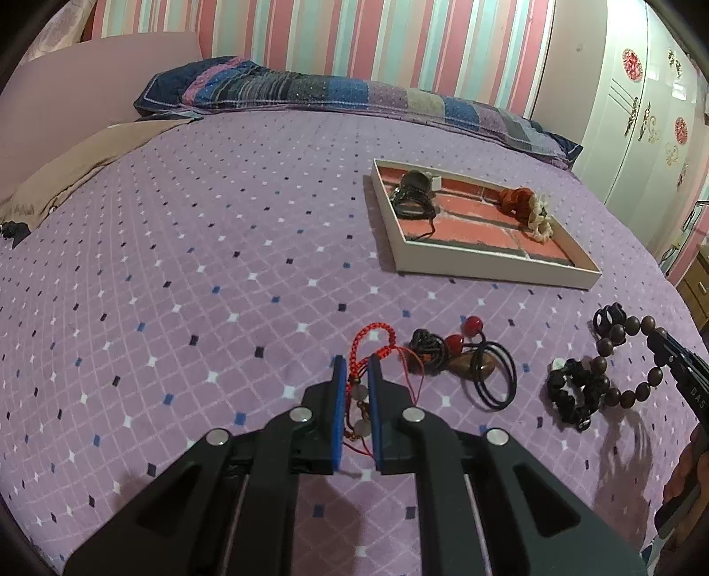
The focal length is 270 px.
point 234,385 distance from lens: 15.8 cm
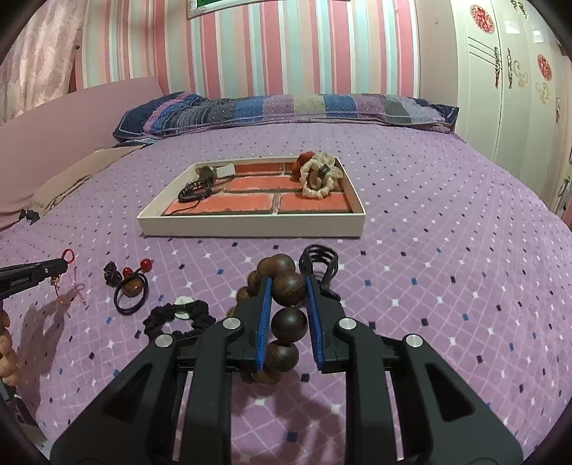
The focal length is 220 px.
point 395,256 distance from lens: 24.3 cm
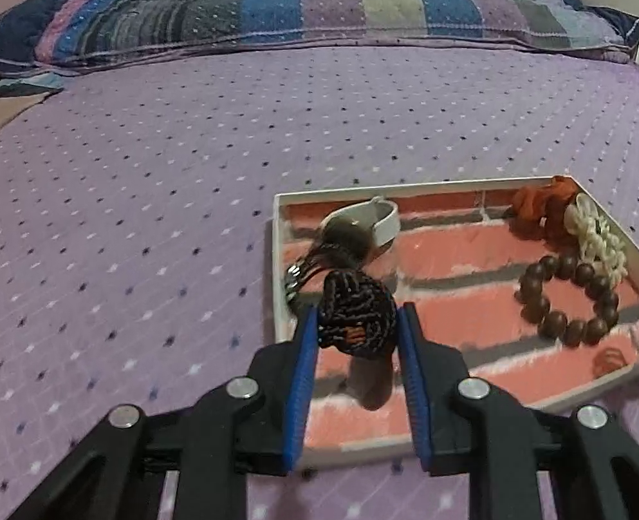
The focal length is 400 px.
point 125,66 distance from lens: 88.8 cm
